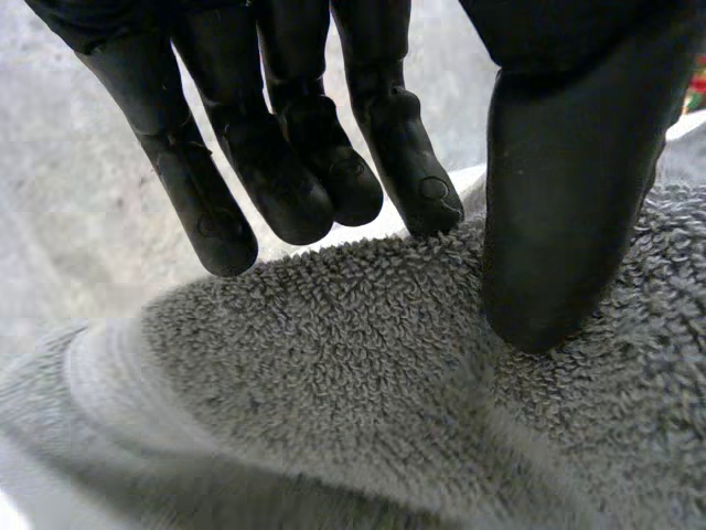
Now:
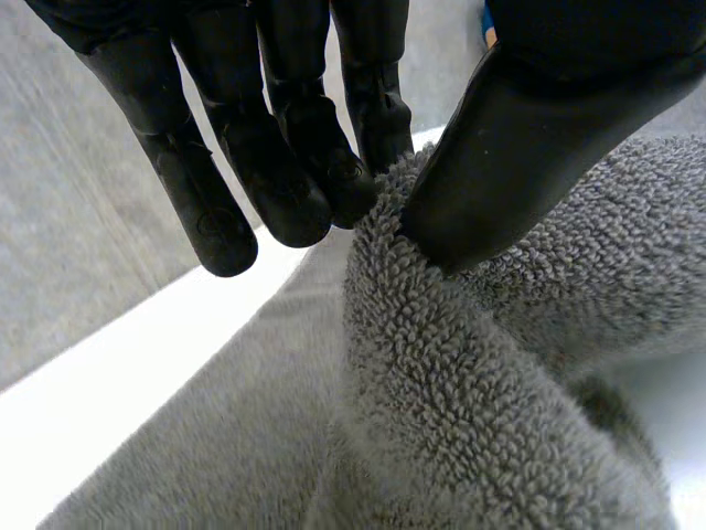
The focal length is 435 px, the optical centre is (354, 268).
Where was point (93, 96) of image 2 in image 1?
[36, 125]
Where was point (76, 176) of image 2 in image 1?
[2, 217]
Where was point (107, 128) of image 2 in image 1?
[51, 162]
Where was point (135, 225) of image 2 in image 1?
[75, 278]
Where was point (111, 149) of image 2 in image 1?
[54, 187]
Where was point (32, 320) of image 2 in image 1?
out of view
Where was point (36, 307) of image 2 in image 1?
out of view
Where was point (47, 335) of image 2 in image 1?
out of view
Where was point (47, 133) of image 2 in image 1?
out of view
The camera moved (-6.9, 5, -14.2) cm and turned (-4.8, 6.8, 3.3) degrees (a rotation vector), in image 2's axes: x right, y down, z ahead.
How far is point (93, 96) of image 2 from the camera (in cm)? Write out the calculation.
Same point in image 1: (36, 125)
Lens distortion: small
With the camera's turn undone = (36, 125) rotated by (4.8, -6.8, -3.3) degrees = (-74, 89)
Shift in x = -74 - 93 = -167 px
Pixels from centre = -74 - 354 = -428 px
Depth = (focal length * move right - pixels from centre * move ahead) / shift = (435 * (-6.9) - (-428) * (-14.2)) / (-167) = (-3001.5 - 6077.6) / (-167) = -9079.1 / (-167) = 54.4 cm
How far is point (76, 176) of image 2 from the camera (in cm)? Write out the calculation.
Same point in image 1: (2, 217)
Lens distortion: small
With the camera's turn undone = (2, 217) rotated by (4.8, -6.8, -3.3) degrees = (-102, 196)
Shift in x = -102 - 76 = -178 px
Pixels from centre = -102 - 354 = -456 px
Depth = (focal length * move right - pixels from centre * move ahead) / shift = (435 * (-6.9) - (-456) * (-14.2)) / (-178) = (-3001.5 - 6475.2) / (-178) = -9476.7 / (-178) = 53.2 cm
